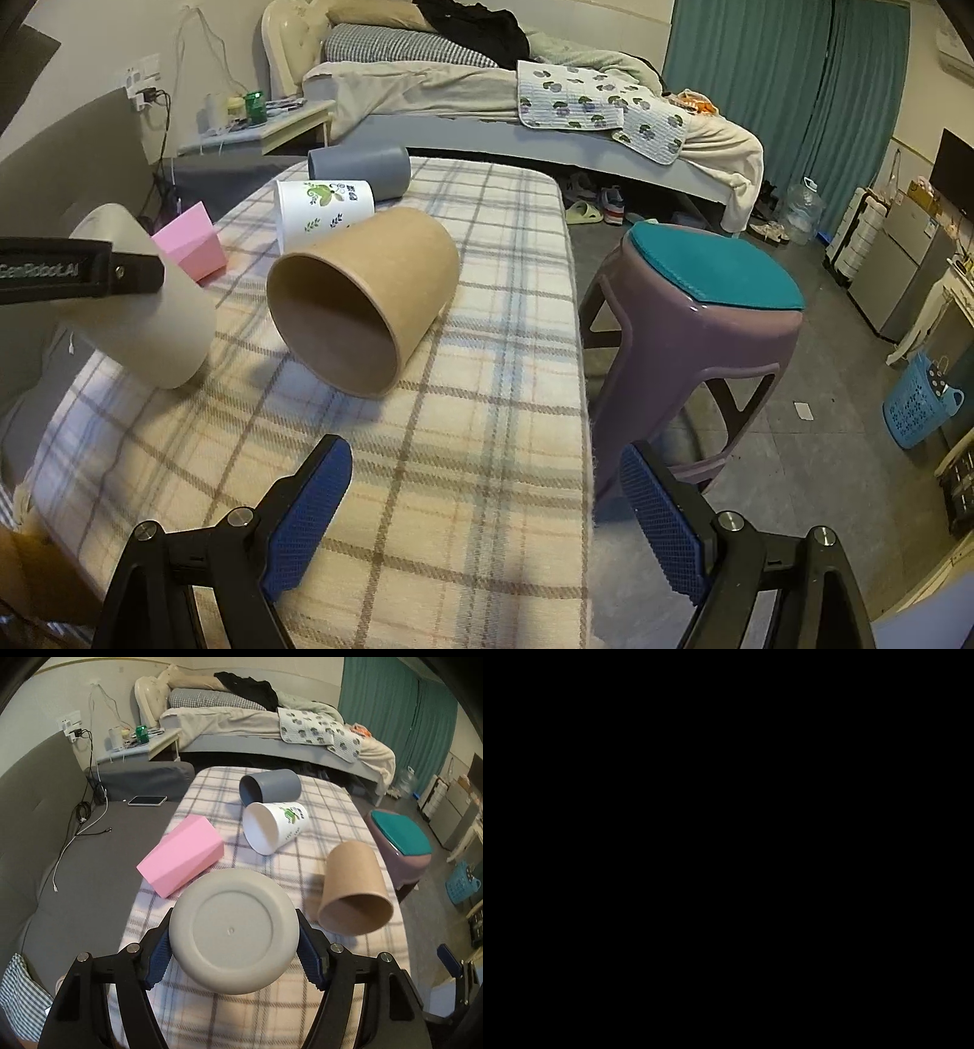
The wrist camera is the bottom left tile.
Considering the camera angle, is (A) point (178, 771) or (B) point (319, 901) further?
(A) point (178, 771)

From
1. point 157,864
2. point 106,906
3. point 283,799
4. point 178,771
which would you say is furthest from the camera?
point 178,771

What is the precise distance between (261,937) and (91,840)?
0.730 m

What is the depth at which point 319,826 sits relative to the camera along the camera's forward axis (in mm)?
310

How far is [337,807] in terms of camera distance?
0.357m

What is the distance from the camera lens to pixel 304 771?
4.612 feet

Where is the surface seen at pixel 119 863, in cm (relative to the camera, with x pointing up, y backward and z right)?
(0.1, -49.1, -34.9)

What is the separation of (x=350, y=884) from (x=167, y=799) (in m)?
0.729

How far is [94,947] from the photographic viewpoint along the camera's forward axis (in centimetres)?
33.4

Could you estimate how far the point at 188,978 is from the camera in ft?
0.521

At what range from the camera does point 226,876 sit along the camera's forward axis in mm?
93

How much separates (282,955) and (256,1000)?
119 millimetres

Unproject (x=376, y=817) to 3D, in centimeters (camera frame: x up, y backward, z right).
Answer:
(14.2, -42.7, 43.0)

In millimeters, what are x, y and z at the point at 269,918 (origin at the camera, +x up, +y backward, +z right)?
(-25, -82, 16)

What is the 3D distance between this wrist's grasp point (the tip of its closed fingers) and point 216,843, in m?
0.099

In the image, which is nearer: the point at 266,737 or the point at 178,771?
the point at 178,771

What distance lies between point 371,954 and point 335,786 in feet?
1.421

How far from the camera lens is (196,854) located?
199mm

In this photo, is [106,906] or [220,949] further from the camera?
[106,906]

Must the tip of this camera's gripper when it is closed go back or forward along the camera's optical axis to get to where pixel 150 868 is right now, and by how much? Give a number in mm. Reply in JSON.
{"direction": "forward", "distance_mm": 52}

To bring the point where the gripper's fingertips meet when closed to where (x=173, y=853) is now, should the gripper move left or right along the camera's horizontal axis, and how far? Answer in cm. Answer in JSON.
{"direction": "left", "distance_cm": 6.5}

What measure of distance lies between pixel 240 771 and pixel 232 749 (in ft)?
3.064

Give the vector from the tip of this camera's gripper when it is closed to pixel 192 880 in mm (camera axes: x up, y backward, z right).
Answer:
(14, -102, -53)

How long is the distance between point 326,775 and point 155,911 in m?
1.696

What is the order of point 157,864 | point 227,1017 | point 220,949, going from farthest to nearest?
1. point 157,864
2. point 227,1017
3. point 220,949

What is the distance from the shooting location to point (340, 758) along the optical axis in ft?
3.564

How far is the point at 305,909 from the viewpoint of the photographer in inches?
8.33
